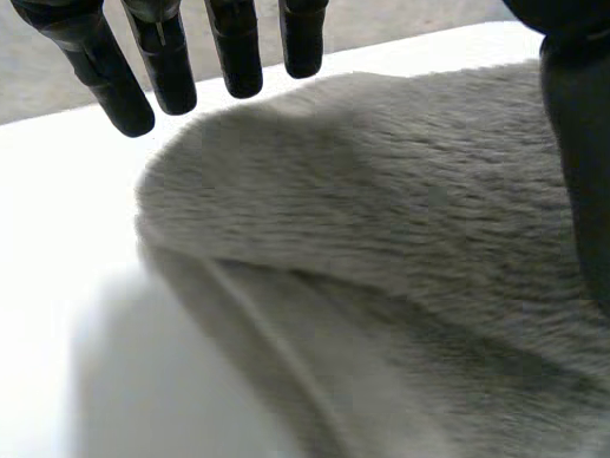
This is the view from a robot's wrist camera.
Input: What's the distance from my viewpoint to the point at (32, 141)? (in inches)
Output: Approximately 18.2 inches
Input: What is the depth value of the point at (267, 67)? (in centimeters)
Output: Approximately 67.6 centimeters
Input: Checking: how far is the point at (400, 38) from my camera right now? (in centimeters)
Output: Approximately 78.2 centimeters
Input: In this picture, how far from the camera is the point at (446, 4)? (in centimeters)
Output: Approximately 80.2 centimeters
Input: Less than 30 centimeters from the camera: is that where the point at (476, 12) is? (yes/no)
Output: No
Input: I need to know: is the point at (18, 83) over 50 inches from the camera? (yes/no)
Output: No
